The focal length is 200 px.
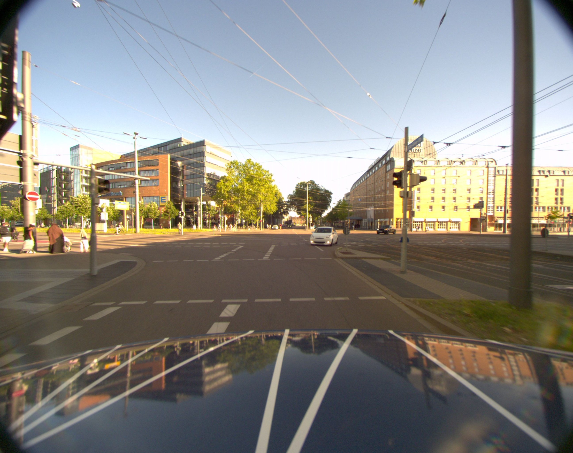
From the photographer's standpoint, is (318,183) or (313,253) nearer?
(313,253)

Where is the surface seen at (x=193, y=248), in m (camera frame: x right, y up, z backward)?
(-6.69, -1.43, -14.37)

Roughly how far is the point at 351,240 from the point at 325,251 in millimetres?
9883

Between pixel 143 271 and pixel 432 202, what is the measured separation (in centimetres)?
7415

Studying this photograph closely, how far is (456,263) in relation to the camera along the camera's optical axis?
8.73 meters

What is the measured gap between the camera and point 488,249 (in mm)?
13118

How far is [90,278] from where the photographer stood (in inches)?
253

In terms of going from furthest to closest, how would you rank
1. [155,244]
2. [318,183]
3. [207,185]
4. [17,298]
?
[318,183] → [207,185] → [155,244] → [17,298]

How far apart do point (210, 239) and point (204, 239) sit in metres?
0.94

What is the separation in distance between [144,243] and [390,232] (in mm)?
35369

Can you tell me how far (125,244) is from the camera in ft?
56.0

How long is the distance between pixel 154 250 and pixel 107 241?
9983 mm

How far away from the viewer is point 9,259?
32.2 feet

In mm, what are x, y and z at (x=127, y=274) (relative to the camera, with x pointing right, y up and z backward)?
(-5779, -1659, -7273)

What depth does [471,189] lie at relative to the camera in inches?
2433

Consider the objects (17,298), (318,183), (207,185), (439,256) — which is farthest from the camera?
(318,183)

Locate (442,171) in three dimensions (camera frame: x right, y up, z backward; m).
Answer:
(47.13, 17.36, -61.44)

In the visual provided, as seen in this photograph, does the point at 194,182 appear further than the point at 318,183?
No

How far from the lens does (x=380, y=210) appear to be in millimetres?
73913

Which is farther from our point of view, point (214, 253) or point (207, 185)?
point (207, 185)

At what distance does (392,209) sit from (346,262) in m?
63.7

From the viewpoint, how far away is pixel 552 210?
56256 mm

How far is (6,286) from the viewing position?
5586 mm
